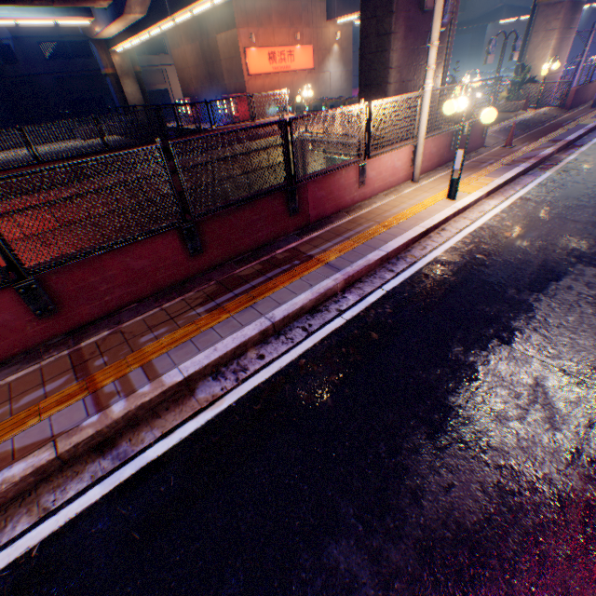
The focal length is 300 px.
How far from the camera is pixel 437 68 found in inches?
397

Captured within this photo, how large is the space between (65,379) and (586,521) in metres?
5.54

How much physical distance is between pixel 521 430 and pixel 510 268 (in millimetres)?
3293

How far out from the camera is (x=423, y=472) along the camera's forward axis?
2.77m

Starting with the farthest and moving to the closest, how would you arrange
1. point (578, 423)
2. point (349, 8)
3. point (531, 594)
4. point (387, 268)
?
1. point (349, 8)
2. point (387, 268)
3. point (578, 423)
4. point (531, 594)

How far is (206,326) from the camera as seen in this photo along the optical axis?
174 inches

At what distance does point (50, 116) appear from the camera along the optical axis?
34.1m

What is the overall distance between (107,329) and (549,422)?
18.9ft

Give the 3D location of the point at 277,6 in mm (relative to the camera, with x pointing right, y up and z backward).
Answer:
(-1546, 21538, -21984)

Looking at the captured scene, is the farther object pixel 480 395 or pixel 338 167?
pixel 338 167

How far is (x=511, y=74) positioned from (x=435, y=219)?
45.1m

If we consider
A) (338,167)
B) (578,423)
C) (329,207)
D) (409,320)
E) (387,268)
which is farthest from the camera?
(329,207)

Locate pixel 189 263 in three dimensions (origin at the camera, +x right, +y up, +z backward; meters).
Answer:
(-1.97, 0.63, -5.40)

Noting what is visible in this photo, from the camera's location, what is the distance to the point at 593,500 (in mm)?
2475

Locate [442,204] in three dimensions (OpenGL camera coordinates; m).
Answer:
(3.58, 2.31, -7.36)

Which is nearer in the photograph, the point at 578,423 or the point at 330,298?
the point at 578,423

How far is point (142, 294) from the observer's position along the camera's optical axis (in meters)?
5.07

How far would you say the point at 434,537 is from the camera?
2.38 m

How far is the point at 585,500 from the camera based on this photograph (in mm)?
2480

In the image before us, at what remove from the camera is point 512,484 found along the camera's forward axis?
262 centimetres

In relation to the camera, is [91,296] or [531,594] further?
[91,296]

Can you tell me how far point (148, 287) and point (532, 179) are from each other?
35.0 ft

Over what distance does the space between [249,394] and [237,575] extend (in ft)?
5.43
